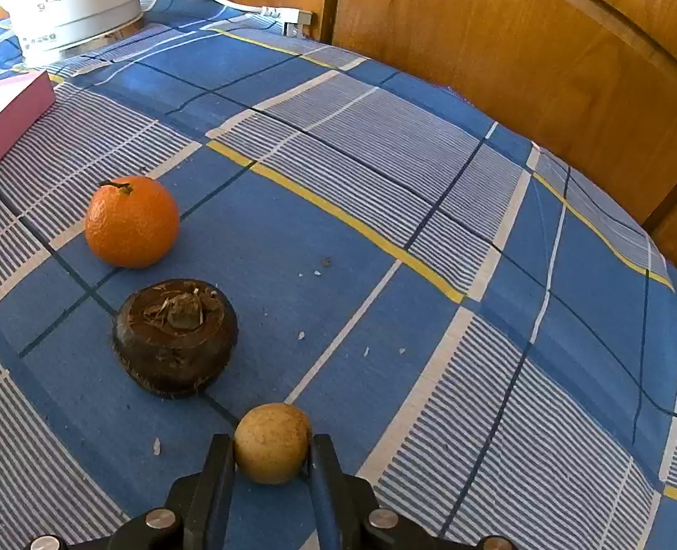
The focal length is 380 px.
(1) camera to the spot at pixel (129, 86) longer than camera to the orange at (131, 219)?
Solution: yes
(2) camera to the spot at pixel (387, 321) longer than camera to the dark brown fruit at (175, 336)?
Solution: yes
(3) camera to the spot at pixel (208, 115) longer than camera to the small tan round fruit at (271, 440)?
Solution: yes
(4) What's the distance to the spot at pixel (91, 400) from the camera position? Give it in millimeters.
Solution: 114
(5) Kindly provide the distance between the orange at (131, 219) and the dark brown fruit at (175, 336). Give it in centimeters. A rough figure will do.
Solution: 5
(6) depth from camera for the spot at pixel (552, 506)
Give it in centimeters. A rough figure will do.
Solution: 13
